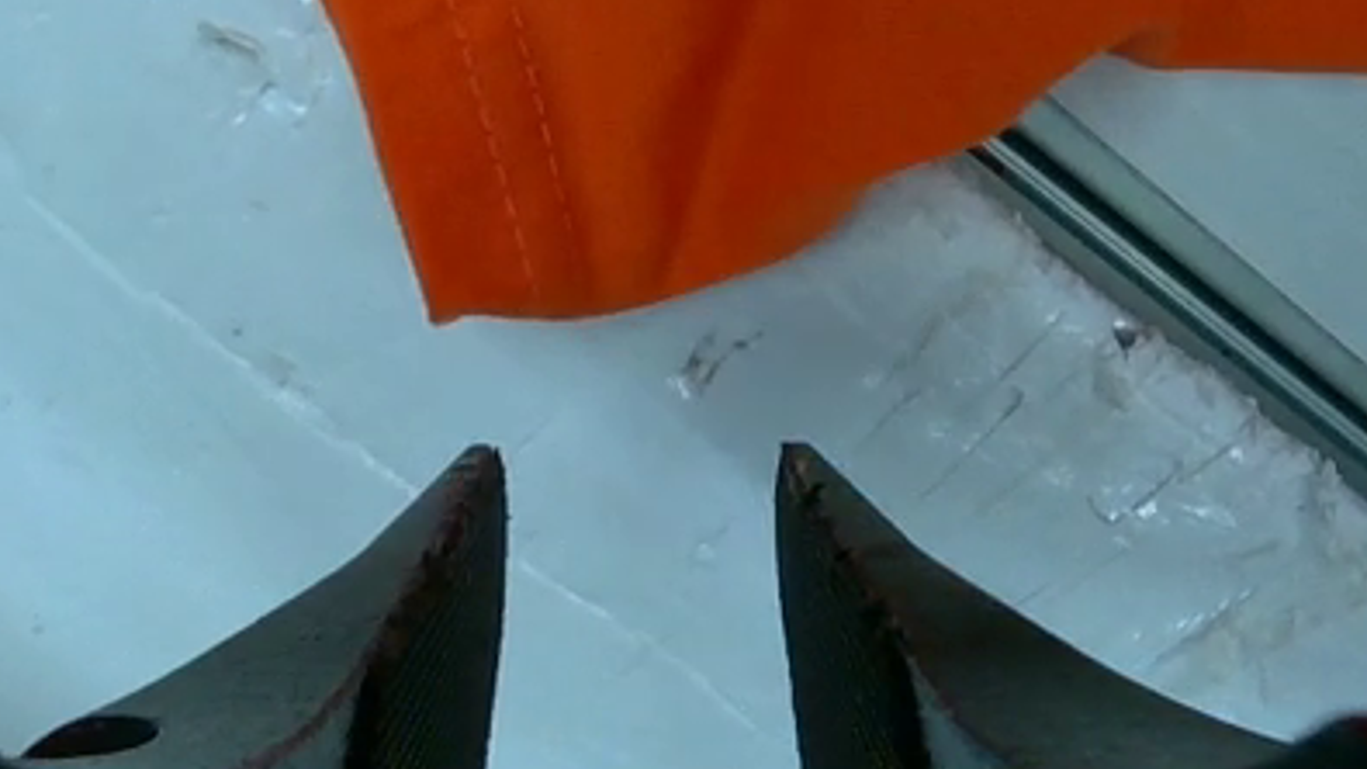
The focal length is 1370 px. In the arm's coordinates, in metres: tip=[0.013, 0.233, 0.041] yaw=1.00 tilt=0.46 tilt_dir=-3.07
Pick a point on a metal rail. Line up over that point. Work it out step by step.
Metal rail: pixel (1323, 410)
Where the gripper would land: (706, 332)
Gap right in the image ≈ 0.073 m
Gap up in the image ≈ -0.002 m
Image right, in the arm's axes = (cos(yaw), sin(yaw)) = (cos(1.00), sin(1.00)) = (0.540, 0.841)
Image up, in the arm's axes = (-sin(yaw), cos(yaw)) = (-0.841, 0.540)
Move = gap right × image right + gap up × image up = 0.073 × (0.540, 0.841) + (-0.002) × (-0.841, 0.540) = (0.041, 0.060) m
New position = tip + move = (0.013, 0.233) + (0.041, 0.060) = (0.054, 0.293) m
Length of the move = √(0.041² + 0.060²) = 0.073 m
Lined up before the move (within 0.02 m)? 0.073 ≥ 0.02, so no
